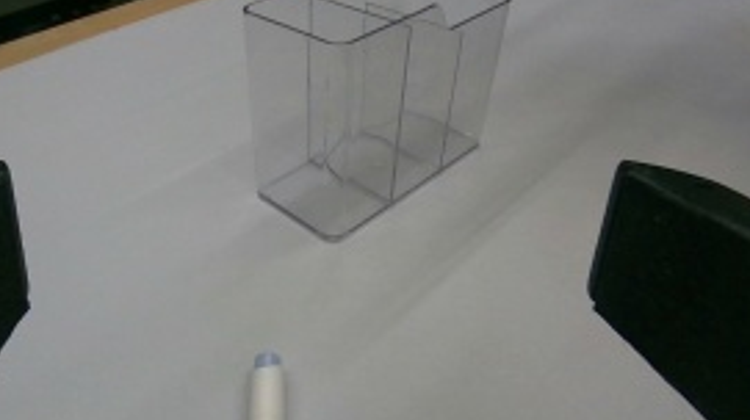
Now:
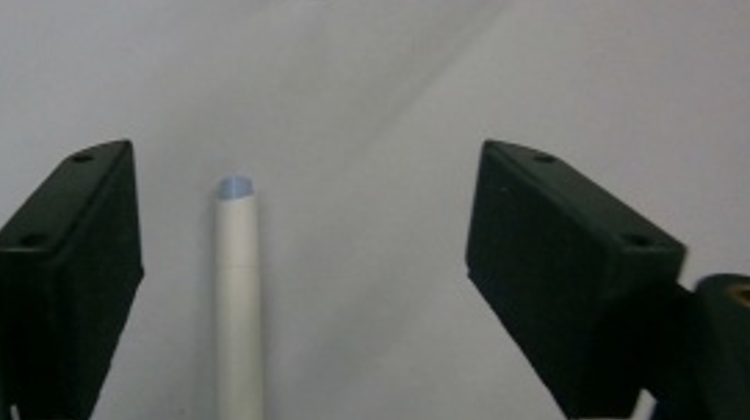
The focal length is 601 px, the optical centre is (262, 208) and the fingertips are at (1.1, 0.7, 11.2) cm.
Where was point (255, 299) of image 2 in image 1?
out of view
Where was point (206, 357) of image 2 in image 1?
out of view
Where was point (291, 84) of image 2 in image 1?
[314, 297]
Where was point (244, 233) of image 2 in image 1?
[272, 391]
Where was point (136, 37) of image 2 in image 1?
[198, 269]
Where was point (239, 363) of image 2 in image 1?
out of view
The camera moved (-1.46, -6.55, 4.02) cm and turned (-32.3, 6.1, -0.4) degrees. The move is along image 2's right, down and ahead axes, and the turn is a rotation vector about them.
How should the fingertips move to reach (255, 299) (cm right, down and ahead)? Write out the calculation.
Same point in image 1: out of view, so can't triangulate
Depth by eye ~ 16.8 cm
Right of the camera = (x - centre x) * depth / focal length = (255 - 262) * 16.8 / 601 = -0.2 cm
Down from the camera = (y - centre y) * depth / focal length = (299 - 208) * 16.8 / 601 = 2.5 cm
Offset = (right, down, depth) - fingertips = (-0.2, 2.5, 16.8) - (1.1, 0.7, 11.2) = (-1.3, 1.8, 5.6) cm
If I closed now, would that point be between the fingertips? no
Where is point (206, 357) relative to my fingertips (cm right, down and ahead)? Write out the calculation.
Same point in image 1: out of view, so can't triangulate
Depth by eye ~ 17.1 cm
Right of the camera = (x - centre x) * depth / focal length = (206 - 262) * 17.1 / 601 = -1.6 cm
Down from the camera = (y - centre y) * depth / focal length = (357 - 208) * 17.1 / 601 = 4.2 cm
Offset = (right, down, depth) - fingertips = (-1.6, 4.2, 17.1) - (1.1, 0.7, 11.2) = (-2.7, 3.5, 5.9) cm
If I closed now, would that point be between the fingertips? no
